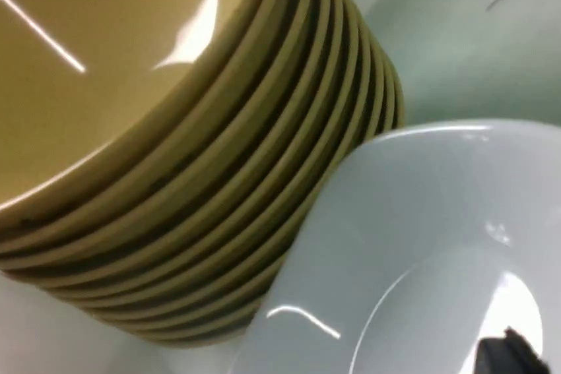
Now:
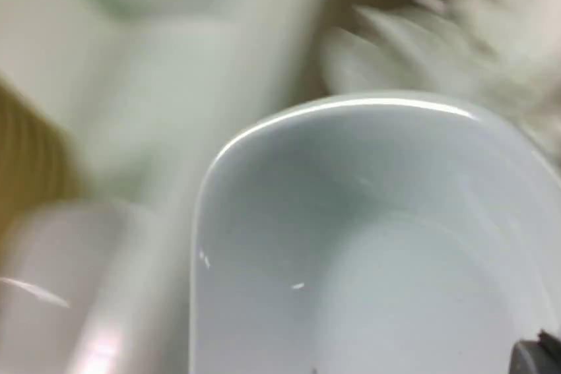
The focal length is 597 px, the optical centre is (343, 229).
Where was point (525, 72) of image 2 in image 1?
out of view
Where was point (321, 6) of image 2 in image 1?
out of view
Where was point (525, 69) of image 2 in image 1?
out of view
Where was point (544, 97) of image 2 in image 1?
out of view
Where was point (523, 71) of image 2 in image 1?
out of view
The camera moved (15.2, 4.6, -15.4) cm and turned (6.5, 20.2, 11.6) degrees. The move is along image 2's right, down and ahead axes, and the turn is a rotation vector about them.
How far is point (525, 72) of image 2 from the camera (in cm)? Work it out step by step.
In image 1: out of view, so can't triangulate
Estimated depth ≈ 33.2 cm
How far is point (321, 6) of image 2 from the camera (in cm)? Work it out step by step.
In image 1: out of view, so can't triangulate
Estimated depth ≈ 40.3 cm
